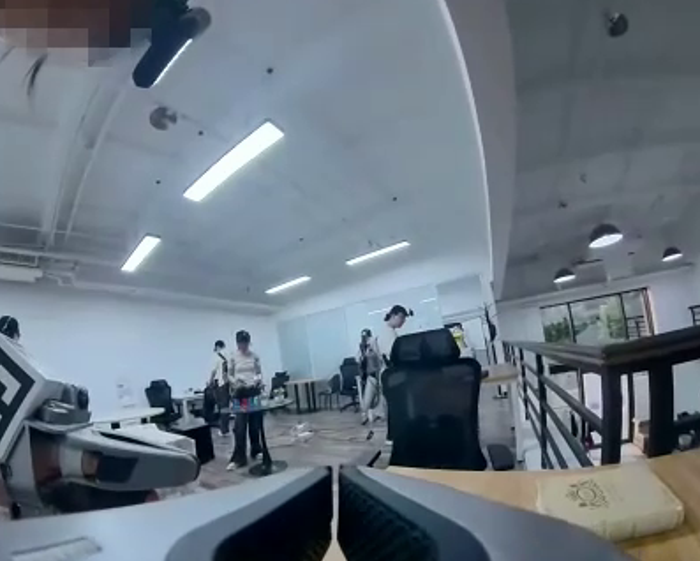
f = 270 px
<question>In this picture, how far from the camera is the spot at (335, 422)? Use meters.</question>
<answer>4.17 meters</answer>
<question>Pick the nearer of the spot at (122, 145) and the spot at (353, 175).</question>
<answer>the spot at (122, 145)</answer>
<question>Let me know the depth of the spot at (106, 348). Use meters.</question>
<answer>3.53 meters</answer>
